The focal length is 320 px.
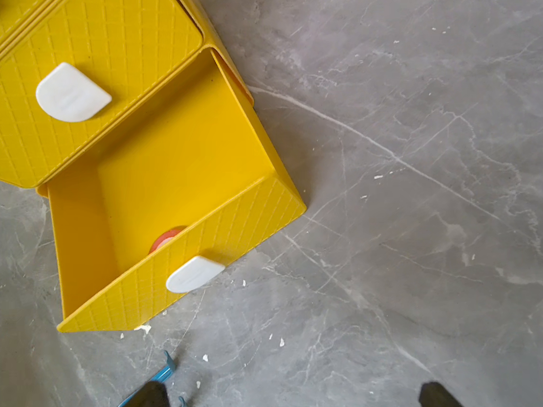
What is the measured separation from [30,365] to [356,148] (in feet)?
1.184

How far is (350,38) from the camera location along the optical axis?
0.948ft

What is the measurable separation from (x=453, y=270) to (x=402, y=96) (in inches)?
5.09

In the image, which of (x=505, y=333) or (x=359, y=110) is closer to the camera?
(x=505, y=333)

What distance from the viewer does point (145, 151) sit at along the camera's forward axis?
0.347m

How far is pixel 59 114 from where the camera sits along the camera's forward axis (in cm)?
23.1

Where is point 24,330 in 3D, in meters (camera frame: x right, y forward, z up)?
(-0.254, 0.341, -0.123)

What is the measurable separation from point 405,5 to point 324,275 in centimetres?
22.5

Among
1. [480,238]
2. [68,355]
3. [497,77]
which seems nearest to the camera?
[480,238]

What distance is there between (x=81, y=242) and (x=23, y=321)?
136mm

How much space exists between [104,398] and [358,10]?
15.19 inches

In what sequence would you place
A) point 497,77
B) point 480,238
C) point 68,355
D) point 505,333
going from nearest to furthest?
point 505,333 < point 480,238 < point 497,77 < point 68,355

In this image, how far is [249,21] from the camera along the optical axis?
1.153 ft

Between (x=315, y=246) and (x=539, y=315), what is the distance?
0.137 metres

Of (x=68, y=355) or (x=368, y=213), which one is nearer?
(x=368, y=213)

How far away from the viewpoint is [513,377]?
16.6cm

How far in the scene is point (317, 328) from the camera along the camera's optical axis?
218 millimetres

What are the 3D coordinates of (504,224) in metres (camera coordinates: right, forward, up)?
(0.144, 0.192, -0.012)

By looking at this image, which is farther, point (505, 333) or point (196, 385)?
point (196, 385)

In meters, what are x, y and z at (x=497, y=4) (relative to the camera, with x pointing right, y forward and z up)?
(0.172, 0.242, 0.141)

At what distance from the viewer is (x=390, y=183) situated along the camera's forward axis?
23.0 centimetres

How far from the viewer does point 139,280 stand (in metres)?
0.225

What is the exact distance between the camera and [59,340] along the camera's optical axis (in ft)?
1.036
